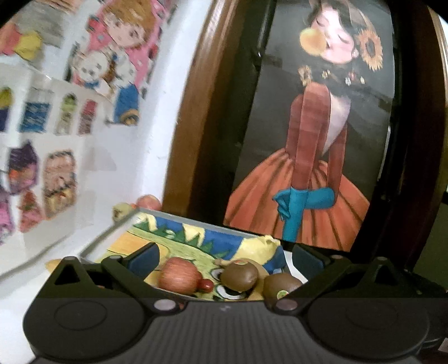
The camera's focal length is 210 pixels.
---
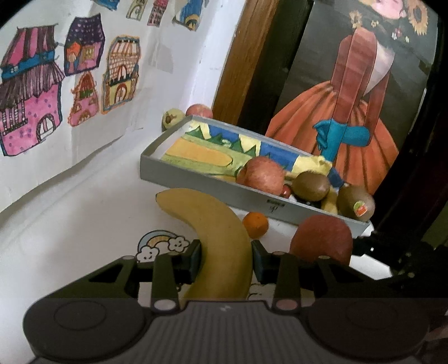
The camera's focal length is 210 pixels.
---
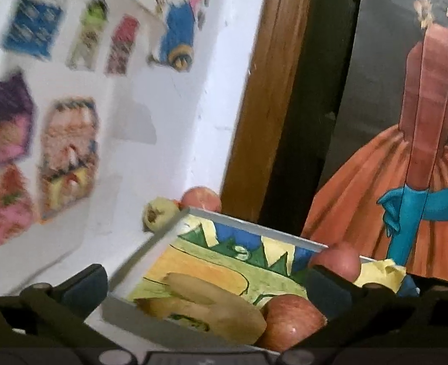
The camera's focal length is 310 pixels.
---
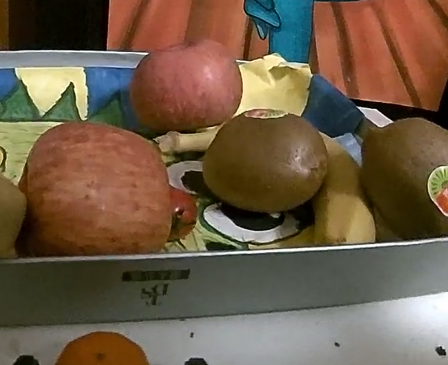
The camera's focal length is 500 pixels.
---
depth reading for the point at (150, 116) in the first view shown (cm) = 50.2
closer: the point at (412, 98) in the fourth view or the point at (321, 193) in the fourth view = point at (321, 193) in the fourth view
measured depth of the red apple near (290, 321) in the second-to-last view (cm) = 22.6
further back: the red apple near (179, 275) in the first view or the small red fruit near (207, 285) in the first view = small red fruit
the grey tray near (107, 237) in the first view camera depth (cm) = 35.0
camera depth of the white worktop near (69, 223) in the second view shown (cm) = 16.7
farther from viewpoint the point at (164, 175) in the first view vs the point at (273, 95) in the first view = point at (273, 95) in the first view
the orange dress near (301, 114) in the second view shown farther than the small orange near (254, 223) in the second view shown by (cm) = 46.2
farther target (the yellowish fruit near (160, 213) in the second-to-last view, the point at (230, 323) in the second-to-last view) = yellowish fruit near (160, 213) in the second-to-last view
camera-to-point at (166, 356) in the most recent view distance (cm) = 17.5
